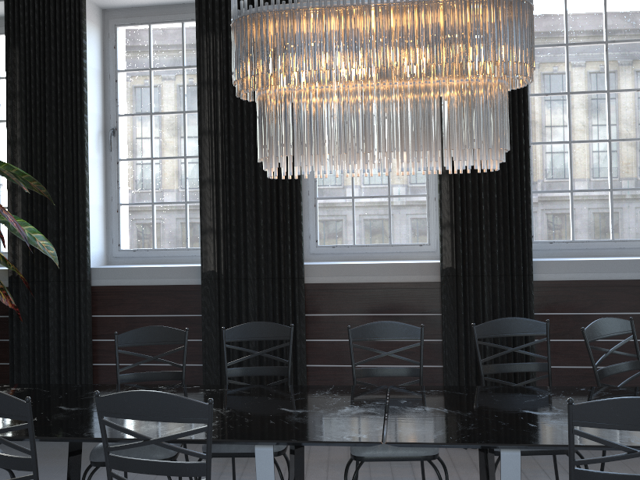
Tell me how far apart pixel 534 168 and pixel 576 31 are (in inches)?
39.6

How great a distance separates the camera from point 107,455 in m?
2.34

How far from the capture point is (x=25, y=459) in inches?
93.3

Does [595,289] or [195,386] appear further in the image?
[595,289]

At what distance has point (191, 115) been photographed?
17.2 feet

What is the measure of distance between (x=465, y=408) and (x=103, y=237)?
3.36 m

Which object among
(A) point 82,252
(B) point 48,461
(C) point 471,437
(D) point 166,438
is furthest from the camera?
(A) point 82,252

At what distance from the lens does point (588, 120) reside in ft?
15.9

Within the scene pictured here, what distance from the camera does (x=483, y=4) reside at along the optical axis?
262 cm

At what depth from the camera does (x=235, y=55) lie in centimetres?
287

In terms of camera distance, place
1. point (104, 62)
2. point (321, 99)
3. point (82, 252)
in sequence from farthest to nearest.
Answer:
point (104, 62)
point (82, 252)
point (321, 99)

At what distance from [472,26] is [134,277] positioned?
10.5 feet

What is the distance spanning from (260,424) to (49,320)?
2.77 metres

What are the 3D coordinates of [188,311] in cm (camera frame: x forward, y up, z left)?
(491, -51, 93)

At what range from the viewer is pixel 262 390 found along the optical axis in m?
3.32

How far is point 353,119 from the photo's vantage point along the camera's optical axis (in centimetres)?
277

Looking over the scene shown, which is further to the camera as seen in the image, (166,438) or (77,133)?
(77,133)

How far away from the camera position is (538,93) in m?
4.89

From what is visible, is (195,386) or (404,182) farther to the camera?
(404,182)

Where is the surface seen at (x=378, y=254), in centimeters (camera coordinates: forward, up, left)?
(505, -11, -43)

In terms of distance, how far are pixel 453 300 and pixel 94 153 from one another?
2836 mm

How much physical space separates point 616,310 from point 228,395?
2679 millimetres

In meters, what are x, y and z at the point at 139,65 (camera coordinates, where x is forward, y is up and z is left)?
(5.30, 1.35, 1.40)
